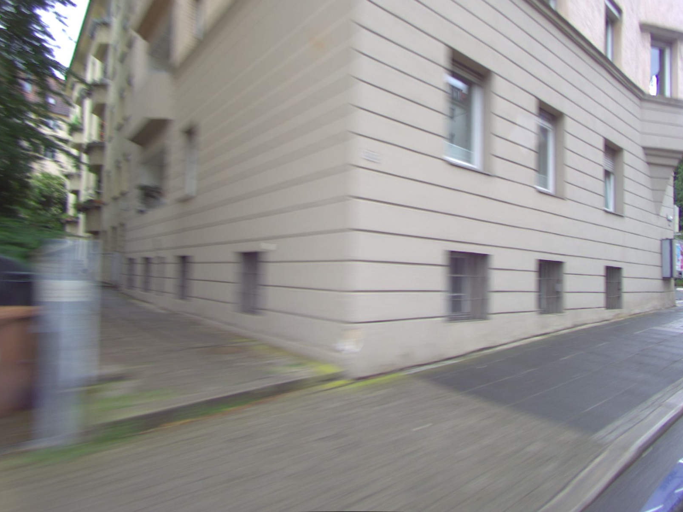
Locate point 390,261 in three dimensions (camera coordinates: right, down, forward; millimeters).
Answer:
(583, 64, 5010)

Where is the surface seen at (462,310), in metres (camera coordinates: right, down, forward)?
(1.92, 0.83, 6.69)

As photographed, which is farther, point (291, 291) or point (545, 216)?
point (545, 216)

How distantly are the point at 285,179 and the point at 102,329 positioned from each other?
4.44 meters

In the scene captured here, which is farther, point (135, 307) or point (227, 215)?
point (135, 307)

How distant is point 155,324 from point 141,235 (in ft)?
16.9

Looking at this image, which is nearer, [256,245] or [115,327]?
[256,245]

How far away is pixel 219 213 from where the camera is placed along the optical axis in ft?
25.3

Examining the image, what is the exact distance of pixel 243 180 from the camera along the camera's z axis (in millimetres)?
6953

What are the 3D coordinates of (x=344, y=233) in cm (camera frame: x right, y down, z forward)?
(3, -25, 475)

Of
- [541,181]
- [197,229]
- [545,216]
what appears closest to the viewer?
[545,216]

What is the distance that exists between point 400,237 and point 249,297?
2.94 m

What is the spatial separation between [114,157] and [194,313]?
47.3 ft

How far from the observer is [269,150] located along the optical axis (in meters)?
6.29

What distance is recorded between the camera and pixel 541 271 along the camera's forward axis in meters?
8.20

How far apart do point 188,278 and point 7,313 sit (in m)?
5.20

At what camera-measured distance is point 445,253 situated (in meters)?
5.64

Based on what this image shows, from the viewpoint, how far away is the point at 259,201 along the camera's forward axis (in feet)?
21.2

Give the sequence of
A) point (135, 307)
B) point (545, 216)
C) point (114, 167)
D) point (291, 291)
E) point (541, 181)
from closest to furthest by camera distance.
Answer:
point (291, 291) < point (545, 216) < point (541, 181) < point (135, 307) < point (114, 167)

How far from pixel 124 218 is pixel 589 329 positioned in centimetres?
1347

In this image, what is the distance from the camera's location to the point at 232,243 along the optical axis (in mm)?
7174

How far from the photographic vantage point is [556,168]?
8044 millimetres

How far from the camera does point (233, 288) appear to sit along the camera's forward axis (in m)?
7.08
